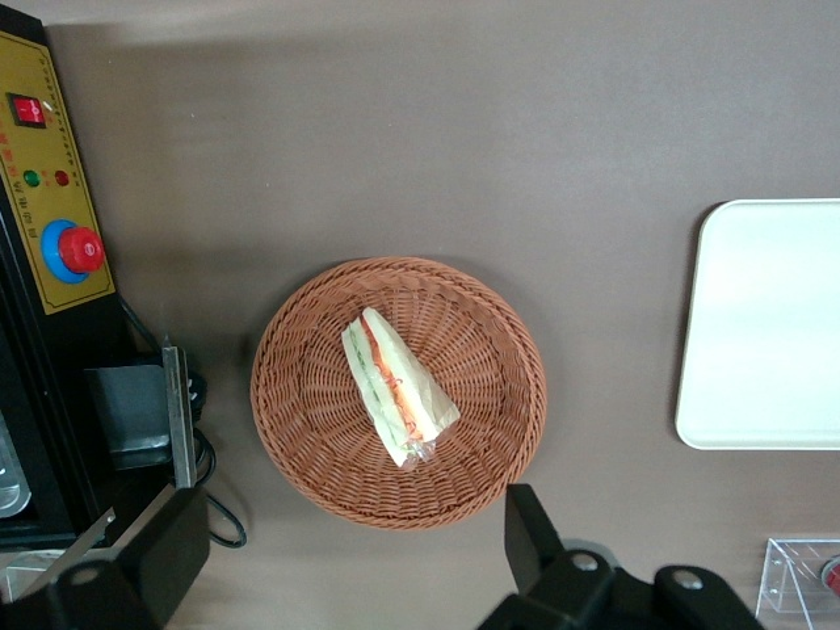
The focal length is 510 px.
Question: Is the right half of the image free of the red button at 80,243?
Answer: yes

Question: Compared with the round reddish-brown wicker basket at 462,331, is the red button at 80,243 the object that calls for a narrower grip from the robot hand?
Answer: yes

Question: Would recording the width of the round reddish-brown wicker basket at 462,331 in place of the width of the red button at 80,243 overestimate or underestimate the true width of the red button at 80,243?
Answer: overestimate

